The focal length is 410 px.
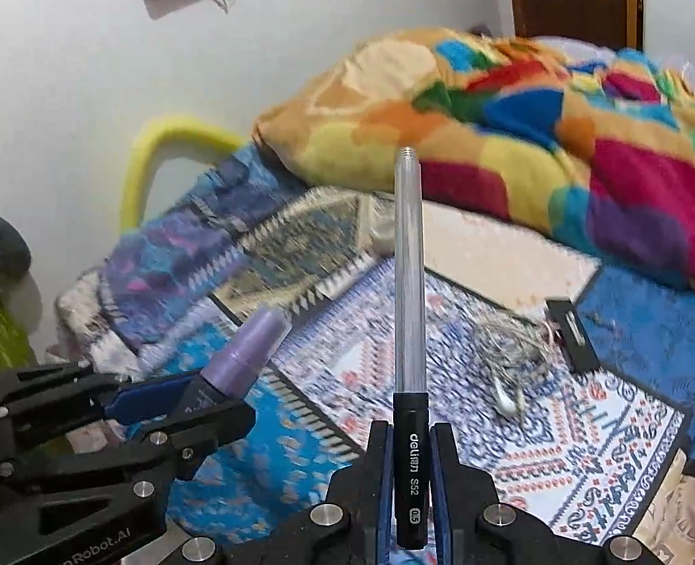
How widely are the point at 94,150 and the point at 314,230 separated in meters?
0.961

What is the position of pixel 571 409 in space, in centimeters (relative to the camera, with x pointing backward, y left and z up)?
(-25.1, -16.0, -8.8)

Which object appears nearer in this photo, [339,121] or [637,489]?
[637,489]

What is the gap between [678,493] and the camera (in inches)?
7.81

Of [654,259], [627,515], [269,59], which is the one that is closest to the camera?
[627,515]

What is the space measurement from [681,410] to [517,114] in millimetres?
433

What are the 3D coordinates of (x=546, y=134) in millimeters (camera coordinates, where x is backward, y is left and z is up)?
(-453, -244, 198)

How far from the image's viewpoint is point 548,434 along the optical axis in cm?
24.3

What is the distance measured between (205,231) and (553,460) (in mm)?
522

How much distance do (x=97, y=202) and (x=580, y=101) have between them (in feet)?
4.112

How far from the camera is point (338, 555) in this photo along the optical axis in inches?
2.48

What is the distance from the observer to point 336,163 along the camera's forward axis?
61.0cm

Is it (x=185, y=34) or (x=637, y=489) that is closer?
(x=637, y=489)

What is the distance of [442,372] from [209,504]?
258 mm

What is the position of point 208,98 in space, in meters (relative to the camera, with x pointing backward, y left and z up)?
(-1.243, 0.488, 0.635)

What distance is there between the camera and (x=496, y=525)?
62mm

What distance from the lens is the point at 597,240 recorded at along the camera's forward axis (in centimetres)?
37.4

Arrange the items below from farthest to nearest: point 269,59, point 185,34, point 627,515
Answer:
point 269,59
point 185,34
point 627,515

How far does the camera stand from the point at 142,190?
46.12 inches

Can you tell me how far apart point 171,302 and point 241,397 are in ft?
1.209

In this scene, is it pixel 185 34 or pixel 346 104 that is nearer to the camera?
pixel 346 104

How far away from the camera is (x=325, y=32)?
1.465 metres

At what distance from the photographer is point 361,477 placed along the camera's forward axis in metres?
0.085
